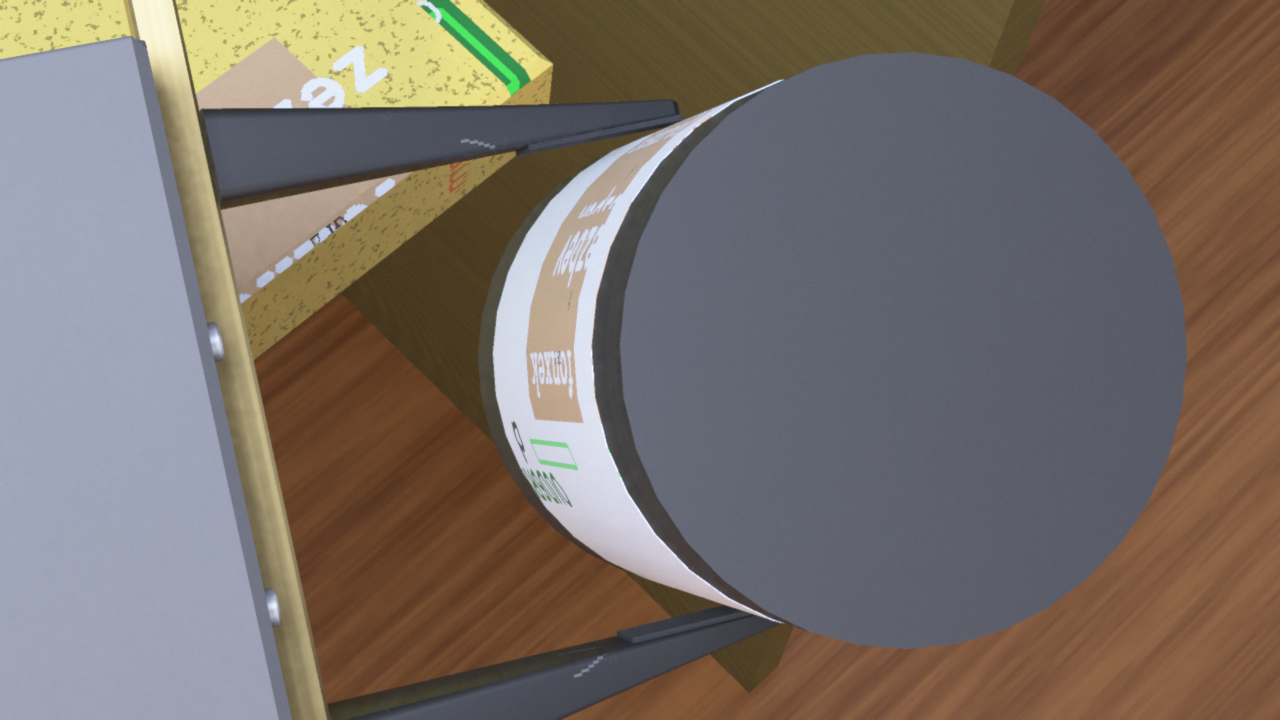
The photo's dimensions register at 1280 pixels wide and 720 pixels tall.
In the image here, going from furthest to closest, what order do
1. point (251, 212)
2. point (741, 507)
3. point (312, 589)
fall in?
point (312, 589) → point (251, 212) → point (741, 507)

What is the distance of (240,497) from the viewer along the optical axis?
1.016 ft

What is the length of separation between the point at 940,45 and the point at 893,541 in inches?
18.63

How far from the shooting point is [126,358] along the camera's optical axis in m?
0.305

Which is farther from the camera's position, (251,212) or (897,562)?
(251,212)

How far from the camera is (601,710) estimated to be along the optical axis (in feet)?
3.914

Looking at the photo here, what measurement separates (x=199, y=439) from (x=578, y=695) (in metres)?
0.064

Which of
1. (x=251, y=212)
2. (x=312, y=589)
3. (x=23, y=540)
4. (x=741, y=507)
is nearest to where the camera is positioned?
(x=741, y=507)

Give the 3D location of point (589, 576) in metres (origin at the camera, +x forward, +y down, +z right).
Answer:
(1.223, 0.105, -0.025)

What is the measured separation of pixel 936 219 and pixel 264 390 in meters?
0.995

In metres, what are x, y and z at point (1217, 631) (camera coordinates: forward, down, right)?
(1.240, 0.134, 0.284)

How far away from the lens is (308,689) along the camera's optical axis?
32.9 cm

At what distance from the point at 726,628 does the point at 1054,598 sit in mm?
67

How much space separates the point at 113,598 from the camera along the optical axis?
305 mm

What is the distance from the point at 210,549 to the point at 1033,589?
0.327ft

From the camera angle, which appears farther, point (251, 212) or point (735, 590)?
point (251, 212)

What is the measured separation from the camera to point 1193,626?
124.0 cm

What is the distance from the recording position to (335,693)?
118.5cm

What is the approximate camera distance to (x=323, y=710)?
33.0 cm

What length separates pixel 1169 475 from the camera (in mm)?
1277

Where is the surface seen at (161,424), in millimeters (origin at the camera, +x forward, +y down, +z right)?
(306, 8, -58)

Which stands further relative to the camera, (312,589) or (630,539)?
(312,589)

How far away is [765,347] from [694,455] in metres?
0.014
